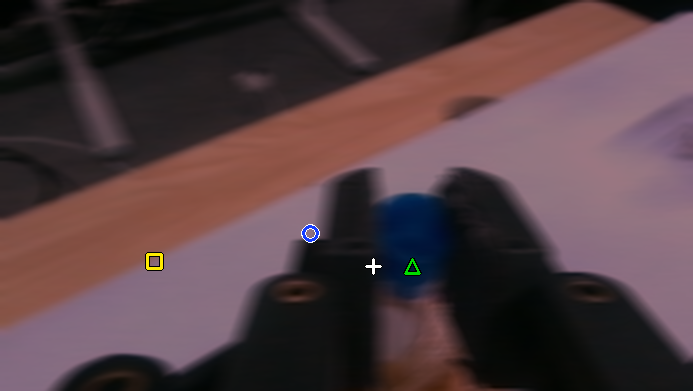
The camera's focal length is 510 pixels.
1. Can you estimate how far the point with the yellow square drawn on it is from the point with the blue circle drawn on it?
Roughly 7.9 centimetres in a straight line.
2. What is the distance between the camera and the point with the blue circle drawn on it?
About 26.8 centimetres.
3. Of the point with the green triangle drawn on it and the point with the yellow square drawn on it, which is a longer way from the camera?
The point with the yellow square drawn on it sits farther back.
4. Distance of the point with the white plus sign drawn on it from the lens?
Roughly 7.7 centimetres from the viewpoint.
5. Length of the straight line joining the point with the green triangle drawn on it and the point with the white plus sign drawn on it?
Somewhere around 1.7 centimetres.
